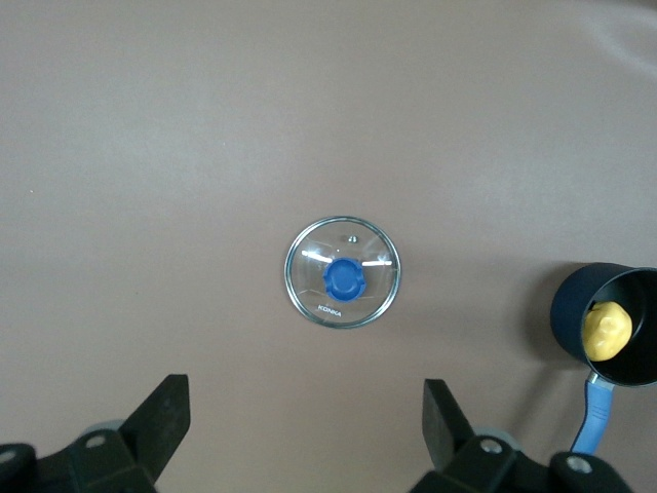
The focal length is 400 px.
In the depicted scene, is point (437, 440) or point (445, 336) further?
point (445, 336)

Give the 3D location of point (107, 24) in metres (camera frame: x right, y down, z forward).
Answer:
(-0.313, -0.317, 0.551)

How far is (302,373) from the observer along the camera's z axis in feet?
2.036

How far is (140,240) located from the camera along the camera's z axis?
0.588m

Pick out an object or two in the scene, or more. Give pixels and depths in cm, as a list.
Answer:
- pot [580, 308]: 55.0 cm
- lid [342, 273]: 54.0 cm

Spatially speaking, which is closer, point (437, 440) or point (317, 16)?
point (437, 440)

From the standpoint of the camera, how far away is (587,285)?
1.851 ft

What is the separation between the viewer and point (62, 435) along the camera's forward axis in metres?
0.618

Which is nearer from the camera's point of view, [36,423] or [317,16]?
[317,16]

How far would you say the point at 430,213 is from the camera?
1.967 feet

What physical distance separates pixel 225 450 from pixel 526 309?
0.527 meters

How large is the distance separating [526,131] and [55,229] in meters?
0.712

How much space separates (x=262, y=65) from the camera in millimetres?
565

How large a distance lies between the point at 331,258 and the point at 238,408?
27.9cm

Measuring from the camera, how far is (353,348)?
24.38 inches

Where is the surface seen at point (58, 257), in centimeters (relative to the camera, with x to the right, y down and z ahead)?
(-40.7, 0.9, 58.6)

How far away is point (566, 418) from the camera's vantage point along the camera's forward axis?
2.119 feet

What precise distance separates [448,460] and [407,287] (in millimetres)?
502
